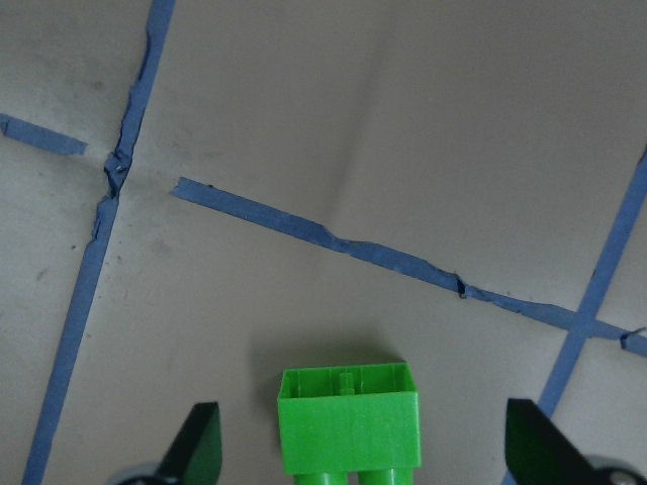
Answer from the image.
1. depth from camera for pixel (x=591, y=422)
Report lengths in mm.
241 millimeters or so.
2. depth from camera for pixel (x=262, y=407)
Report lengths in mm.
242 millimeters or so.
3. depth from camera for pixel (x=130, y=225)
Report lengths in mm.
228 millimeters or so.
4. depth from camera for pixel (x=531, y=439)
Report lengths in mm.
127 millimeters or so.
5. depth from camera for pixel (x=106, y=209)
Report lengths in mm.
227 millimeters or so.
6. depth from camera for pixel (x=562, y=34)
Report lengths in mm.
212 millimeters or so.
